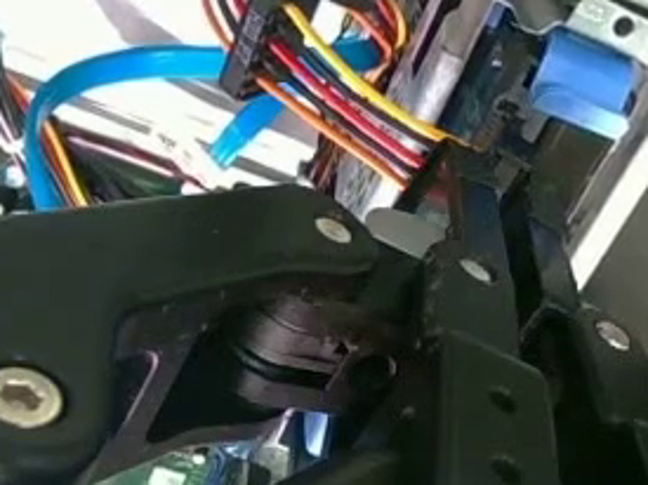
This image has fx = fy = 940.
### How far off is the surface at 529,34 from whoever took this picture? [centimeters] Round it.
16

### How far away from the viewer does the surface at 279,373 sit? [centimeters] Round it.
11

### Depth of the blue carrier seen at 580,83 from the viewer? [centimeters] Round it.
15

### Looking at this photo, what's the depth of the surface at 38,236? [centimeters] Round it.
9

### What's the distance from my viewpoint to the surface at 83,394? [centimeters] Round it.
7

### The surface at 356,356 — depth? [centimeters] Round it.
11

### does the surface at 644,5 exceed 10cm in distance from the camera
Yes.

